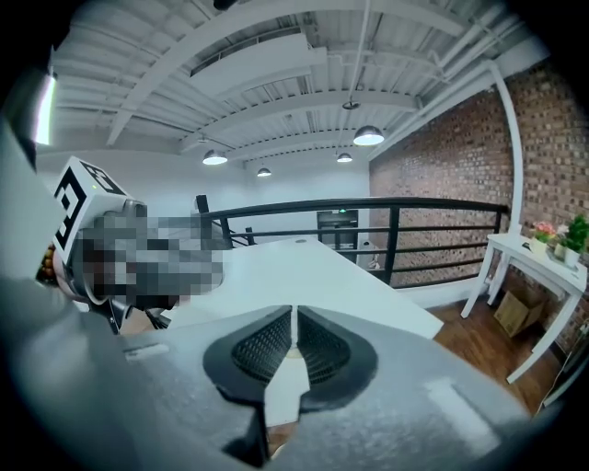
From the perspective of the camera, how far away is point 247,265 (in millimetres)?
591

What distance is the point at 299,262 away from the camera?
0.572m

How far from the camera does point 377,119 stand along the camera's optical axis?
261.3 cm

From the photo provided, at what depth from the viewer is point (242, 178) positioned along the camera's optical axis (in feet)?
17.735

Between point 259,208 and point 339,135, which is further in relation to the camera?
point 339,135

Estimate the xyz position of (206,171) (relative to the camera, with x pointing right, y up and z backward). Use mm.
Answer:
(-2748, 2046, -3699)

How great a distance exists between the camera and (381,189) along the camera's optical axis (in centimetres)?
422.9

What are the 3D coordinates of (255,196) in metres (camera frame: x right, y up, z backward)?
(-1.745, 1.806, -5.934)

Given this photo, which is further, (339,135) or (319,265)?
(339,135)

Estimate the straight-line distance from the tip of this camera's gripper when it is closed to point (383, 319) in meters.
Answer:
0.278

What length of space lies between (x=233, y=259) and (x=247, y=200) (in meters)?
5.693

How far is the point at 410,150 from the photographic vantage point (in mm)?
2291

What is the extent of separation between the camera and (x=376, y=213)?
489.9 centimetres

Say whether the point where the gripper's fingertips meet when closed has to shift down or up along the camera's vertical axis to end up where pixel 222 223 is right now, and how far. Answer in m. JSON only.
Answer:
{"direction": "up", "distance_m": 0.181}

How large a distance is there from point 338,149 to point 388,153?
6.935 feet

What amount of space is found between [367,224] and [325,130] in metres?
4.371

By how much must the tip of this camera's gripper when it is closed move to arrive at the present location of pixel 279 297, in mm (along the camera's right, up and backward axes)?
(-36, -117, -265)

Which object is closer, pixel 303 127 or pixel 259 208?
pixel 259 208

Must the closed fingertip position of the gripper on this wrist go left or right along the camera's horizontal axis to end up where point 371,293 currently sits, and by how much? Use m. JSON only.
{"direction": "right", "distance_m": 0.214}

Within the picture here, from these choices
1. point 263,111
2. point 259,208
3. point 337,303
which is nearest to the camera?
point 337,303

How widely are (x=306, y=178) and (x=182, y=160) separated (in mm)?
4335

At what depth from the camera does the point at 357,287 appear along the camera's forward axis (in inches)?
14.67

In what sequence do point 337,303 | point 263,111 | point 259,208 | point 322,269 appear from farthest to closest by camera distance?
point 263,111 > point 259,208 > point 322,269 > point 337,303

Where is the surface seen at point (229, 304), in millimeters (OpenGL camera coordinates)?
(-184, -192, -351)

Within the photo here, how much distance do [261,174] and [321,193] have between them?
2489 mm

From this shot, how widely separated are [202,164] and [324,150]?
4.398m

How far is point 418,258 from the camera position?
247.1cm
